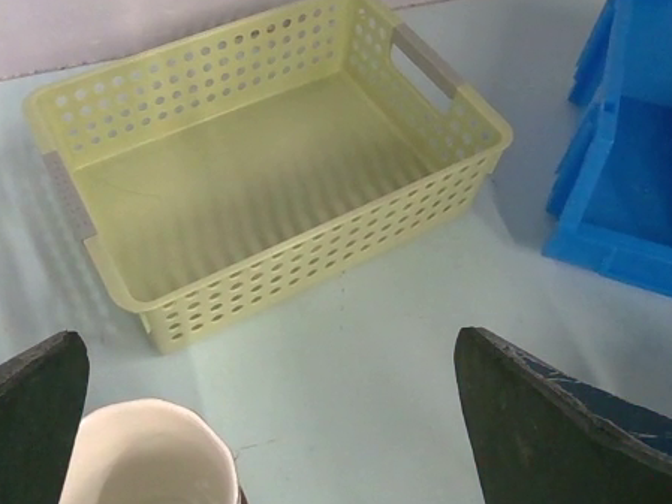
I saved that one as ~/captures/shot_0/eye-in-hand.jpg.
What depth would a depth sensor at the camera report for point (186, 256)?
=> The depth is 47.9 centimetres.
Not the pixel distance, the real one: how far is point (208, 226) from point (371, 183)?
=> About 13.9 centimetres apart.
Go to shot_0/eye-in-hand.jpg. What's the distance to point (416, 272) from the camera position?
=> I'd estimate 49.2 centimetres.
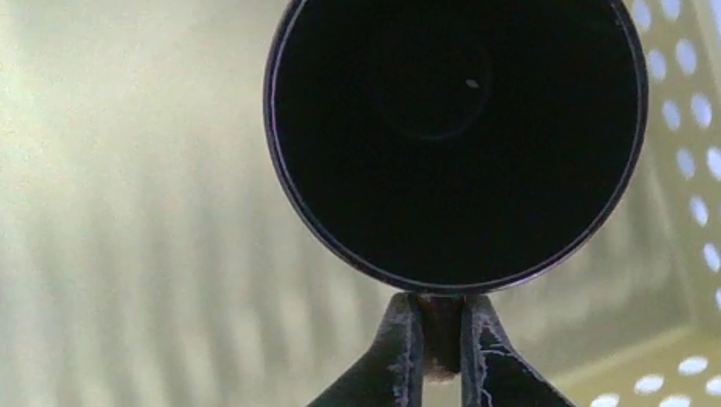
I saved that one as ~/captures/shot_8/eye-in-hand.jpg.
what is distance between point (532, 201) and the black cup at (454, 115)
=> Just about 4.9 centimetres.
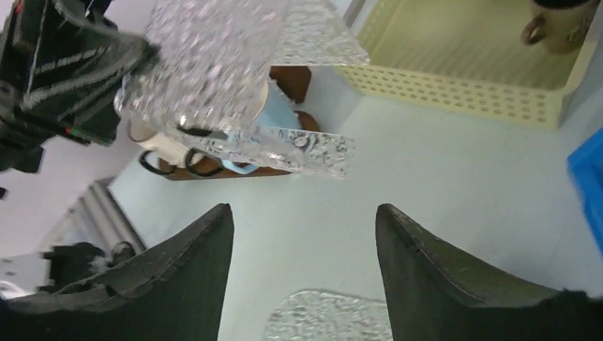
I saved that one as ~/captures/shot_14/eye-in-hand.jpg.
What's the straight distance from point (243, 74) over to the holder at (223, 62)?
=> 1.6 centimetres
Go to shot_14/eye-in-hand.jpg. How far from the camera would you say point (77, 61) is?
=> Its depth is about 24.1 centimetres.
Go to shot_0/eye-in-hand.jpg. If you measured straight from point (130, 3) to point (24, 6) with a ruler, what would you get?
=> roughly 9.3 centimetres
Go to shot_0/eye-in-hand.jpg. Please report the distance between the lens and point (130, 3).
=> Its depth is about 57.9 centimetres.
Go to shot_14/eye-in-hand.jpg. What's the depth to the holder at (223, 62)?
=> 19.0 centimetres.
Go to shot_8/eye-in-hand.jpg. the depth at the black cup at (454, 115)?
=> 16.1 centimetres from the camera.
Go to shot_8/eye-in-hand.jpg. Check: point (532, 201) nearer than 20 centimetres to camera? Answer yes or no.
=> Yes.
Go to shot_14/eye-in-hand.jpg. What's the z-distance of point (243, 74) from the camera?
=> The camera is 18.1 centimetres from point (243, 74).
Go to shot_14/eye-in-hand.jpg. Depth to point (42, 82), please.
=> About 24.2 centimetres from the camera.
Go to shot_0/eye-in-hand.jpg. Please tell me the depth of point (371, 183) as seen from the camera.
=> Close to 53.5 centimetres.
